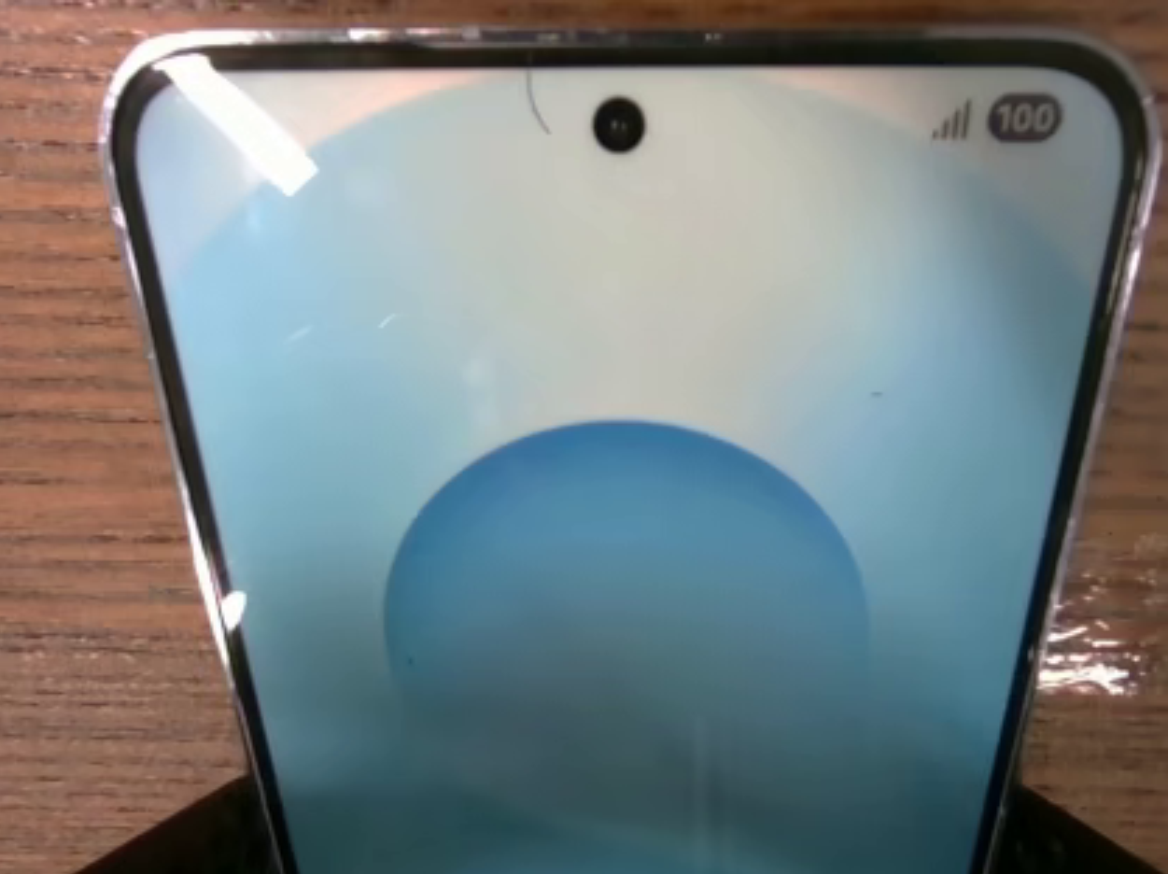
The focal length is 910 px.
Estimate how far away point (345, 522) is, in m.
0.075
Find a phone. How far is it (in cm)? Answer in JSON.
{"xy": [631, 309], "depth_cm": 6.7}
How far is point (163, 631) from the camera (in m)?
0.086
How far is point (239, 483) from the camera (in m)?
0.073
